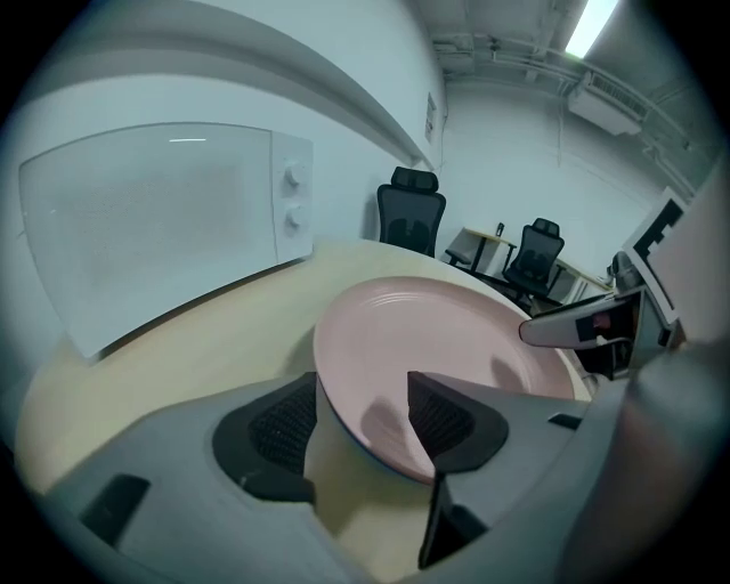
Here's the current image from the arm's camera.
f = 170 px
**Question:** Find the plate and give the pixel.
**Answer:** (434, 343)

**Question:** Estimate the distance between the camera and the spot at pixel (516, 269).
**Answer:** 1.70 m.

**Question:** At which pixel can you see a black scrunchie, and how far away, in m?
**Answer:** Not in frame.

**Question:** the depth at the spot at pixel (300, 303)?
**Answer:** 0.24 m.

